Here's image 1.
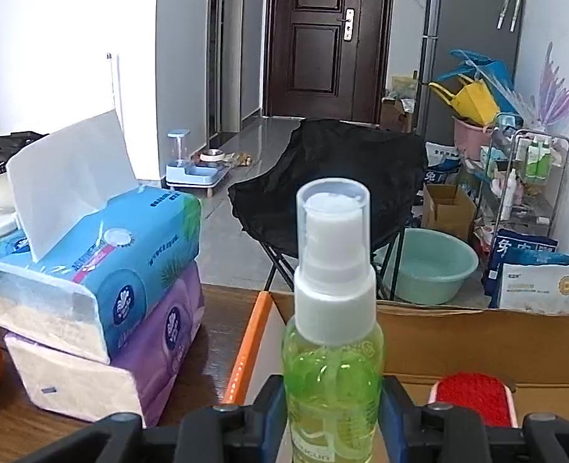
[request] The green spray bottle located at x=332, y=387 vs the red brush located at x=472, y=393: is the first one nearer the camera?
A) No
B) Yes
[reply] B)
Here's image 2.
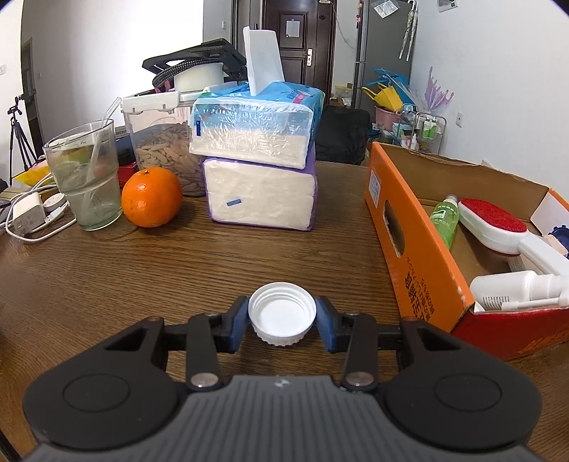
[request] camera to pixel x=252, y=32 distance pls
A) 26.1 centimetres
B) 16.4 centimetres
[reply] B)
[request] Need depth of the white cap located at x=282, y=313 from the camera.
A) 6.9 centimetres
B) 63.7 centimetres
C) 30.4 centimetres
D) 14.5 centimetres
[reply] D)
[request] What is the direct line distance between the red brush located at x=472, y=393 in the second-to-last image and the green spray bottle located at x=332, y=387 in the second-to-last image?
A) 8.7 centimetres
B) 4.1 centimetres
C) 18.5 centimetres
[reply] C)
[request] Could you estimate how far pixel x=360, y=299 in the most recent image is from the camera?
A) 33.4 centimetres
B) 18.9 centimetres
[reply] B)
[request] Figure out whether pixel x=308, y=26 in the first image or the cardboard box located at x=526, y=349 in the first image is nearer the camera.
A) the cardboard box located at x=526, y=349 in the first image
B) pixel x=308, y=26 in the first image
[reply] A)
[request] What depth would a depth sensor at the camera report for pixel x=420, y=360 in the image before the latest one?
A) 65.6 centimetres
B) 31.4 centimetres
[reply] B)
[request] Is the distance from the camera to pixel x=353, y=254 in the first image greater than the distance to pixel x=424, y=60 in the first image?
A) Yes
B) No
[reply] B)
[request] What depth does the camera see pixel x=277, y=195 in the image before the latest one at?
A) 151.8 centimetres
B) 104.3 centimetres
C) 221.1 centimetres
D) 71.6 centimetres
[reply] A)
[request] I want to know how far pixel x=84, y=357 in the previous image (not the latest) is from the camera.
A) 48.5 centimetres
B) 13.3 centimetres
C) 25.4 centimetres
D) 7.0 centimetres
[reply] C)
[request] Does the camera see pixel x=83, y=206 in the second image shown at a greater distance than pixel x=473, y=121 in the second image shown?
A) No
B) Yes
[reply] A)
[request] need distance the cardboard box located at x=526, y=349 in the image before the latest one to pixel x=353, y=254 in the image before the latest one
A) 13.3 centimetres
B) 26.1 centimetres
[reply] B)
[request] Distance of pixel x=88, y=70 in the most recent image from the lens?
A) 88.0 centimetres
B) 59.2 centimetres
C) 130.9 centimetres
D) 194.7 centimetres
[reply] D)
